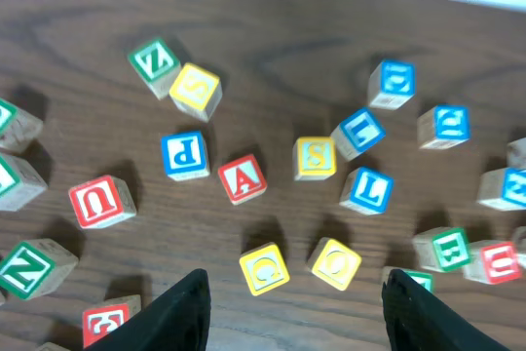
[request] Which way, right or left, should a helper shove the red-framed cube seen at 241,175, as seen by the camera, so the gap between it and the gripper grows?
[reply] left
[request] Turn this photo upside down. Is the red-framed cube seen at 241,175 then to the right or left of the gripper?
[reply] right
